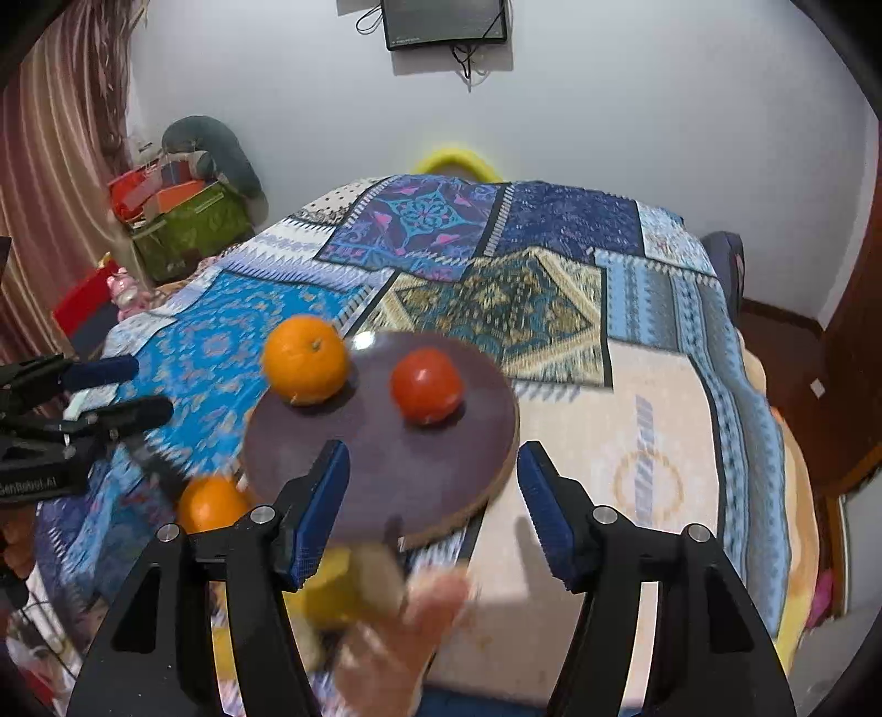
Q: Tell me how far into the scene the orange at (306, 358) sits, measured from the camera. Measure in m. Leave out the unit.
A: 0.226
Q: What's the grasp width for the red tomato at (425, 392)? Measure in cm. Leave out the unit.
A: 4.6
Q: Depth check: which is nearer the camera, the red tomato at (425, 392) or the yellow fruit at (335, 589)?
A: yellow fruit
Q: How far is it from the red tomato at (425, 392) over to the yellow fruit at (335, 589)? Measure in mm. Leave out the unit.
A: 128
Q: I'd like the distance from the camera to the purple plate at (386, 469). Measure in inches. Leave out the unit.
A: 8.3
